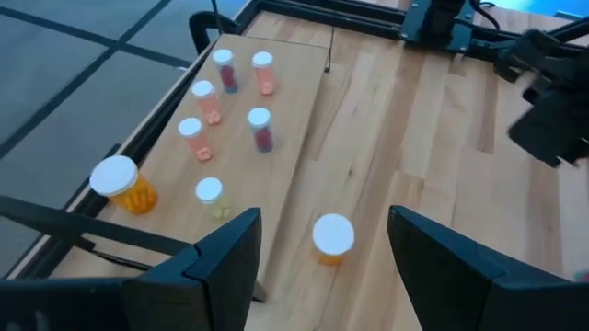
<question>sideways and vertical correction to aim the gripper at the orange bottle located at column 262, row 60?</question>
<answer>5.9 centimetres to the left / 5.6 centimetres up</answer>
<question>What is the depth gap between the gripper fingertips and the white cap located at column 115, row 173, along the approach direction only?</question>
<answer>about 19.0 centimetres</answer>
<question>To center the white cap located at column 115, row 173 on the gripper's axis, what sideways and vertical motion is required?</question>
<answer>20.0 centimetres to the left / 5.4 centimetres down</answer>
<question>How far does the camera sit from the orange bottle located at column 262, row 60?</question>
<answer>about 40.4 centimetres</answer>
